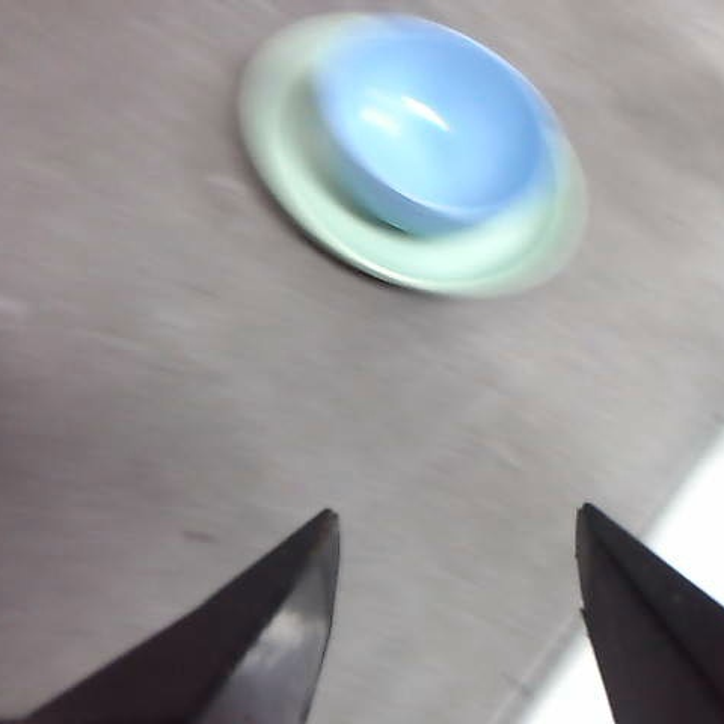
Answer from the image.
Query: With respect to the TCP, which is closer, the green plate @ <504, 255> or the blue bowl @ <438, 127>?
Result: The green plate
